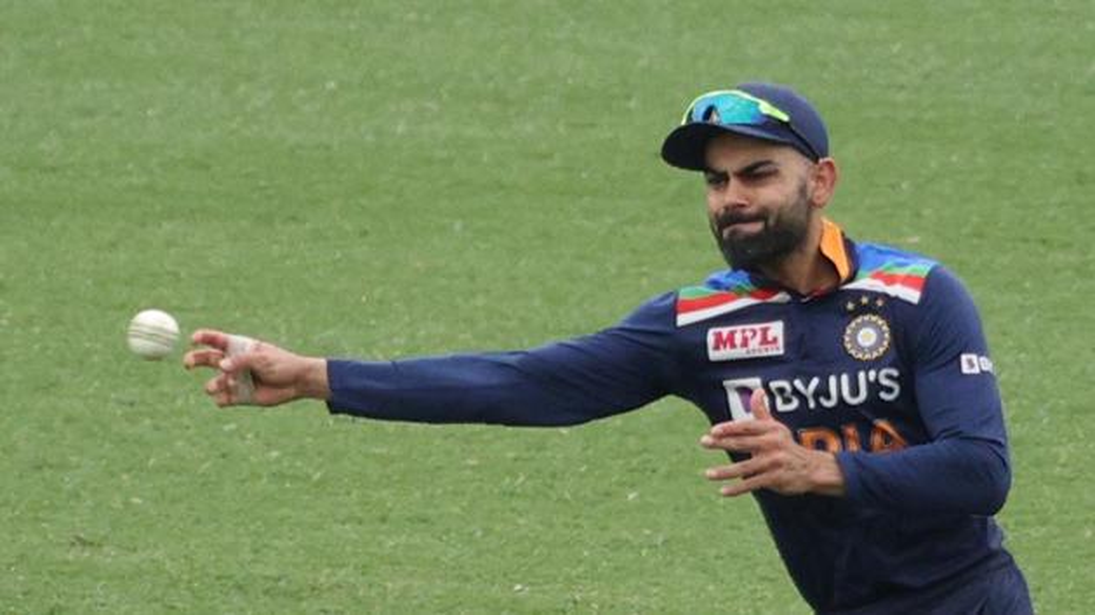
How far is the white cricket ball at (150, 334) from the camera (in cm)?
1426.6
